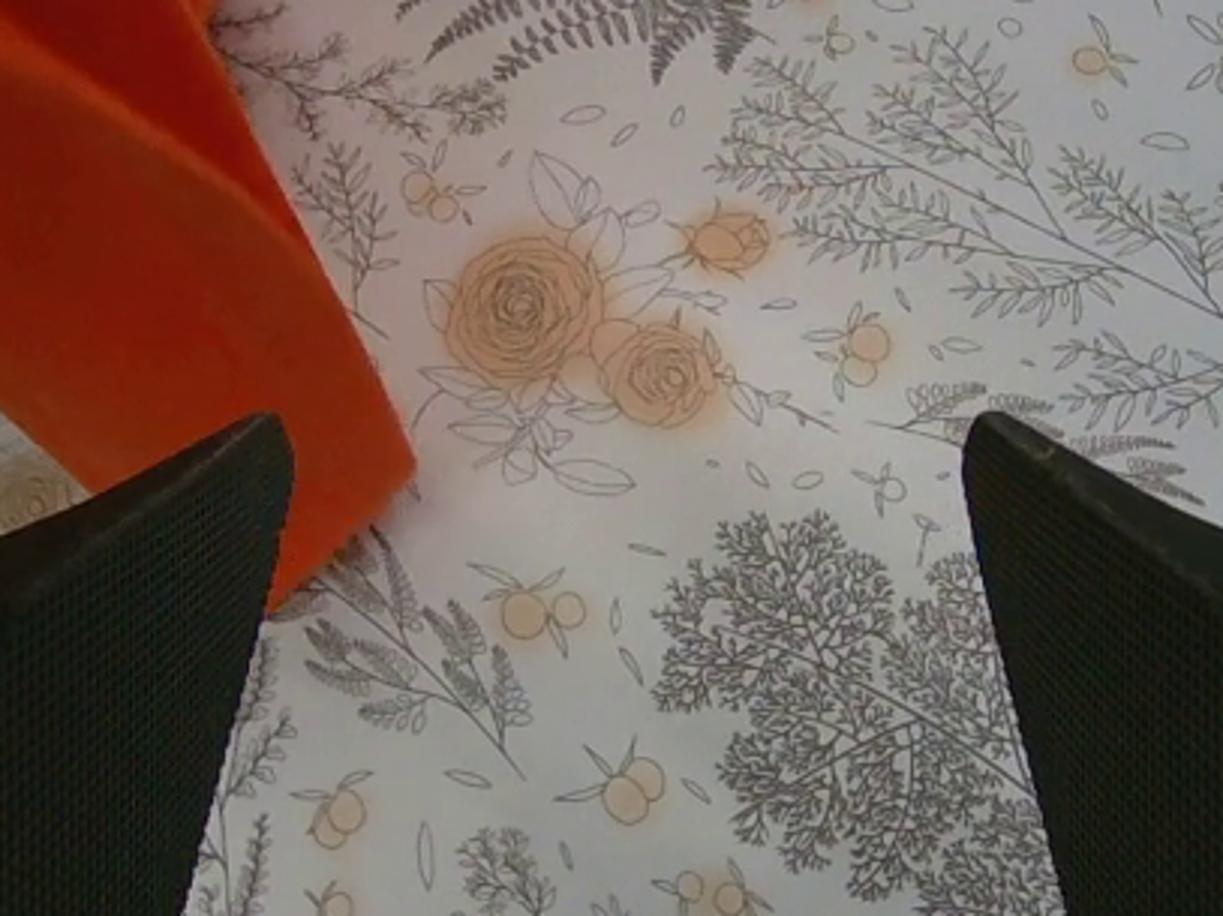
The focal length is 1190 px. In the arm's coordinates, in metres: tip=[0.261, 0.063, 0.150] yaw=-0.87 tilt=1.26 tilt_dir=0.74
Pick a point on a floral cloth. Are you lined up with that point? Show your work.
Floral cloth: pixel (818, 13)
Where the gripper would land if it went straight down: (712, 590)
Gap right in the image: about 0.034 m
Gap up in the image: about 0.155 m
Image right, in the arm's axes = (cos(yaw), sin(yaw)) = (cos(-0.87), sin(-0.87)) = (0.645, -0.764)
Image up, in the arm's axes = (-sin(yaw), cos(yaw)) = (0.764, 0.645)
Move = gap right * image right + gap up * image up = 0.034 * (0.645, -0.764) + 0.155 * (0.764, 0.645) = (0.140, 0.074) m
Goal = tip + move = (0.261, 0.063) + (0.140, 0.074) = (0.401, 0.137) m
Length of the move = sqrt(0.140^2 + 0.074^2) = 0.158 m
Lined up (within 0.02 m)? 0.158 >= 0.02, so no
